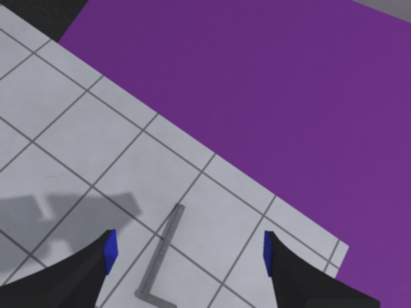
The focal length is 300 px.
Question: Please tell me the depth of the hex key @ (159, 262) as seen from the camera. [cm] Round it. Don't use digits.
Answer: twenty-one centimetres

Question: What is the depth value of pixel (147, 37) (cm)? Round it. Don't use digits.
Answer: twenty-eight centimetres

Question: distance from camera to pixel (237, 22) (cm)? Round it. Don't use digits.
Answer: thirty centimetres

